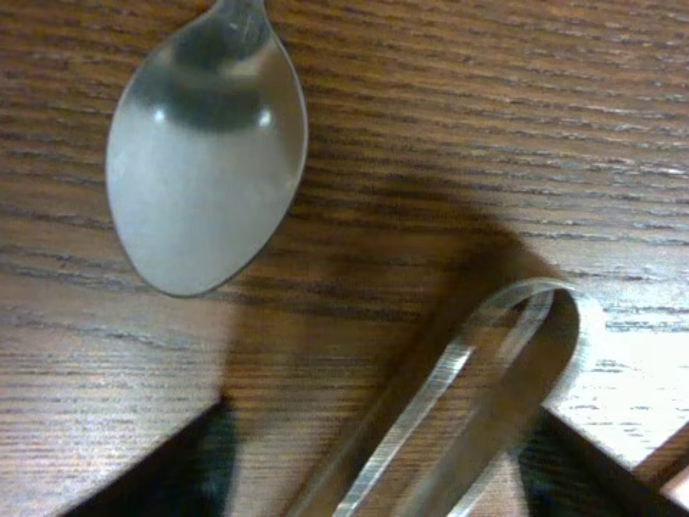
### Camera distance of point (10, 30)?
7.2 centimeters

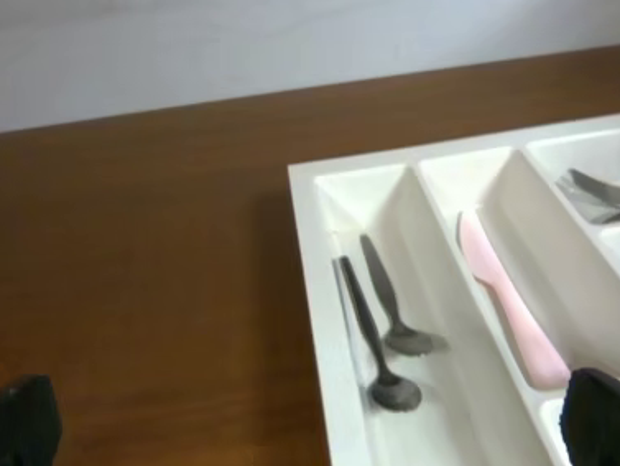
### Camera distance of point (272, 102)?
59.6 centimeters

